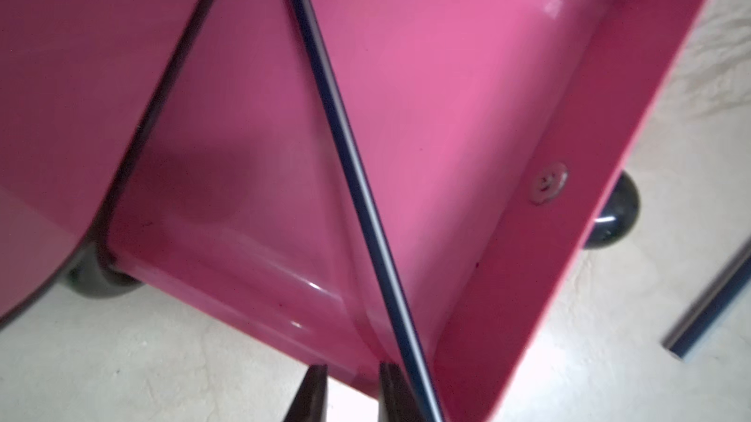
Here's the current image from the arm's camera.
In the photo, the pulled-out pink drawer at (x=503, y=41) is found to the right of the gripper.
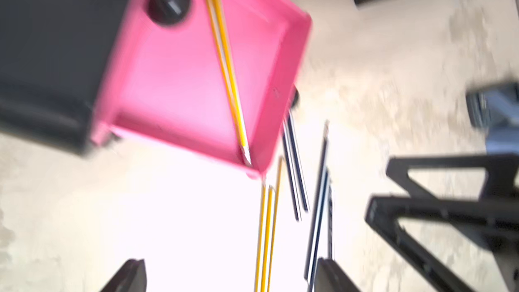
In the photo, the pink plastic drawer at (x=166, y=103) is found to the left of the gripper.
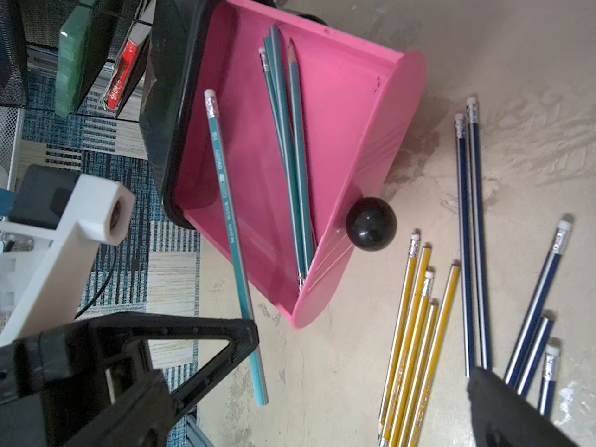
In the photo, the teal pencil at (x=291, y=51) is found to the left of the gripper.
